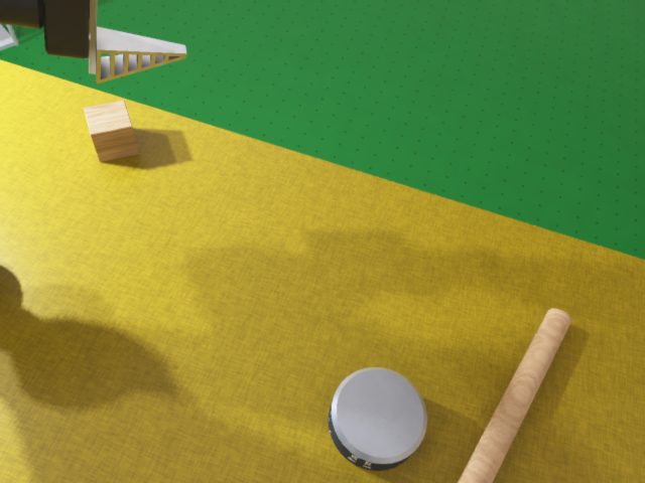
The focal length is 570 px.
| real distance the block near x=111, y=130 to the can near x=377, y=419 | 42.2 centimetres |
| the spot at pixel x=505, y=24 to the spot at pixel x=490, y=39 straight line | 12.7 centimetres |
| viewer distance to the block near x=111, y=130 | 63.4 centimetres |
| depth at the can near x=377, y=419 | 49.0 centimetres |
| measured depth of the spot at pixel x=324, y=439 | 51.1 centimetres |
